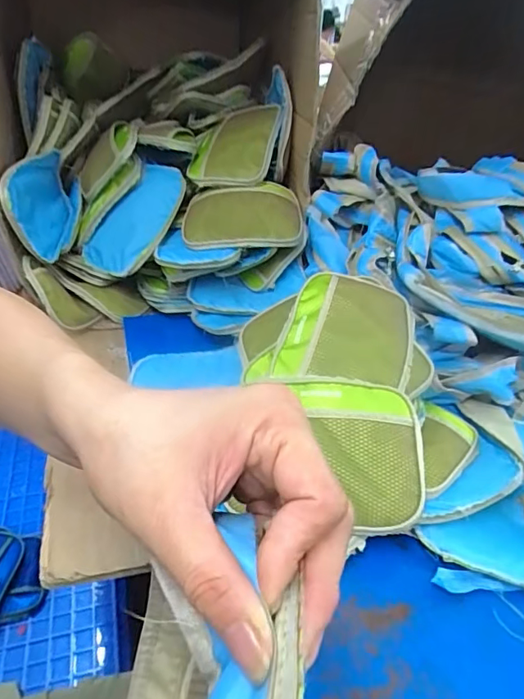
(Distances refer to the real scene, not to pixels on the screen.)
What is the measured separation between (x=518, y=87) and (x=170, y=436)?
1.12 metres

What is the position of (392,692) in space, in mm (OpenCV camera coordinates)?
(98, 257, 375)

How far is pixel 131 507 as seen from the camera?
0.19m

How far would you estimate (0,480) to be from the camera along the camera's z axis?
0.92 m

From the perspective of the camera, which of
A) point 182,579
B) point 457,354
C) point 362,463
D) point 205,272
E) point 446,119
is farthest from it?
point 446,119

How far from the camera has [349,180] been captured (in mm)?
779

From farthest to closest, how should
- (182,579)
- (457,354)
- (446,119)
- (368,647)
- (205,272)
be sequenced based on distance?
(446,119)
(205,272)
(457,354)
(368,647)
(182,579)

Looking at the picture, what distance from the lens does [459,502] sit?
1.554ft

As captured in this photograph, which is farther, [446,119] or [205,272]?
[446,119]

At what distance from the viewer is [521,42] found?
2.865 ft

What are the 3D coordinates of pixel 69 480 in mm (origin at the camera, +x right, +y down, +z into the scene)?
(-209, 141, 541)

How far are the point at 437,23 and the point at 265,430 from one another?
780 millimetres

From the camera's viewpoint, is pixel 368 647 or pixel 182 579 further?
pixel 368 647

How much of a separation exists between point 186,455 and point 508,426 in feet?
1.61

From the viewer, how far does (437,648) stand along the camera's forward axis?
403 mm

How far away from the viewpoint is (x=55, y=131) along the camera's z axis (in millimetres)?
803

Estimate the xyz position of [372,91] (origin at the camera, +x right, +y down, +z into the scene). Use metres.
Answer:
(0.204, -0.478, 0.925)

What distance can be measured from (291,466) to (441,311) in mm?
493

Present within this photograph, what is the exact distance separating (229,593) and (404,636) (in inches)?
12.19

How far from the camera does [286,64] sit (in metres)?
0.87

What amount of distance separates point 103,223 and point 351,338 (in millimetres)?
488

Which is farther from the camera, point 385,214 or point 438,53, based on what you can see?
point 438,53

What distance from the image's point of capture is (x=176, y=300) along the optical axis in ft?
2.59
